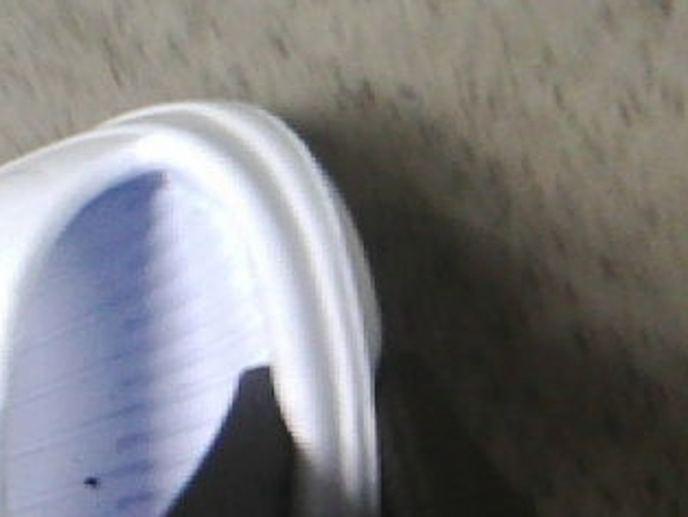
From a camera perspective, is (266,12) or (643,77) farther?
(266,12)

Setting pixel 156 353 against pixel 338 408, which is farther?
pixel 156 353

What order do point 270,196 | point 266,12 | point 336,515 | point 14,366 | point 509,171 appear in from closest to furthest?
point 336,515
point 270,196
point 14,366
point 509,171
point 266,12

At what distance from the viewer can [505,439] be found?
15.6 cm

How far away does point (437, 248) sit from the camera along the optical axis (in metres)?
0.169

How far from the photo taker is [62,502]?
14.7 centimetres

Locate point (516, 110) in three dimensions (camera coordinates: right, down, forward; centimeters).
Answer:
(2.7, -2.3, 16.6)

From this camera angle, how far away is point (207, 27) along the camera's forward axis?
21.0 centimetres

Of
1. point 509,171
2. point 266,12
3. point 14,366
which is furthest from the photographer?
point 266,12

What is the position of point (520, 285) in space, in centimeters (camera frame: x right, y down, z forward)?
(2.6, 0.4, 15.9)

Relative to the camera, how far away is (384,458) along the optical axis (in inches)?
3.72

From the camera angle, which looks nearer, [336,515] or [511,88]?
[336,515]

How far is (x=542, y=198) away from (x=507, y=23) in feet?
0.101

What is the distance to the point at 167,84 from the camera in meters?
0.213

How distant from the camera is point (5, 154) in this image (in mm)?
238

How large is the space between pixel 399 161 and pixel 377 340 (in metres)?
0.070

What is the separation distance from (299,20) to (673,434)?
10.0 cm

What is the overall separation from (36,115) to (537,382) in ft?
0.438

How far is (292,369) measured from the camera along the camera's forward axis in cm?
10.5

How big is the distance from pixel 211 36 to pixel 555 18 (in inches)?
2.92

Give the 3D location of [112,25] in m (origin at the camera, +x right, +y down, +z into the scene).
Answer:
(-0.050, -0.050, 0.227)

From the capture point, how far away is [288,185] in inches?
4.77
